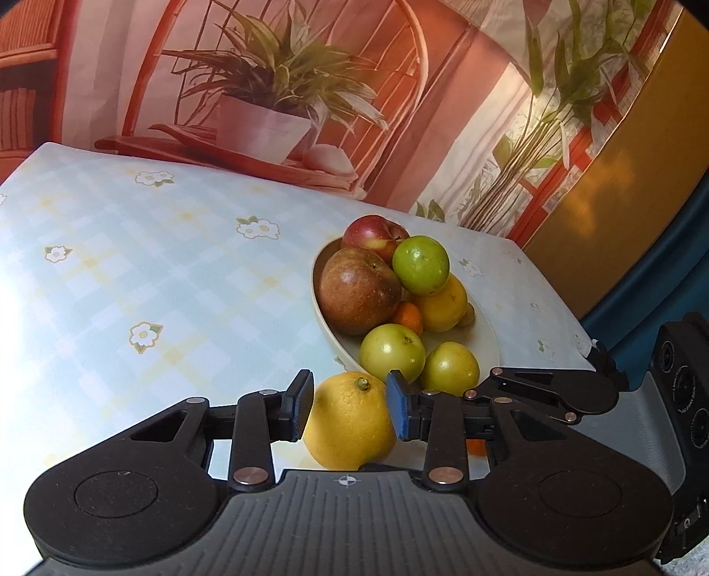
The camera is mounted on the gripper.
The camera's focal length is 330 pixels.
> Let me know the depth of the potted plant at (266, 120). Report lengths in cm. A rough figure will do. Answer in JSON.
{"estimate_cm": 39}
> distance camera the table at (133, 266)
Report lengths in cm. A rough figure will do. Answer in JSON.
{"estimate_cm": 20}
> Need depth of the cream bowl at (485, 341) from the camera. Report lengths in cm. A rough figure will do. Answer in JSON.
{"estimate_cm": 30}
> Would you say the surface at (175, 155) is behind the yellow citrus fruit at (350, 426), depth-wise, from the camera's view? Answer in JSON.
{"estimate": true}
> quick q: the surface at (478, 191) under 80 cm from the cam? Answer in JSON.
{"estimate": true}
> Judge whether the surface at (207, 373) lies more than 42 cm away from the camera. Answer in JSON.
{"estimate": false}
